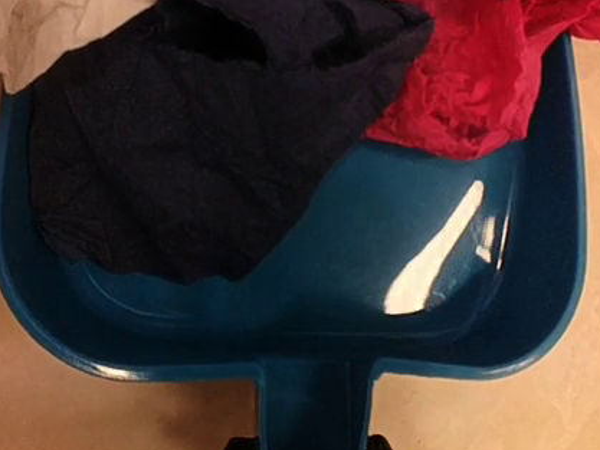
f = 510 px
**Question:** Depth to the point at (304, 35), please. Give it in centimetres. Leave out the unit.
**Answer:** 8.1

**Question:** Calculate the distance from the point at (42, 30) to the point at (354, 7). Give it in centimetres. Leave out the unit.
**Answer:** 5.3

**Question:** Estimate the distance between the camera and the point at (258, 242). Give it in centimetres. Leave out the unit.
**Answer:** 8.7

**Question:** distance the point at (527, 53) and the point at (258, 242)
Give it in centimetres. Leave out the unit.
**Answer:** 6.5

**Question:** Give the 3D distance separating the point at (71, 266) and the point at (497, 322). Give it in centimetres. Leave out the unit.
**Answer:** 9.2

**Question:** In this picture, how far from the camera is the point at (354, 7) in centimetres? Leave out the unit.
**Answer:** 8.4

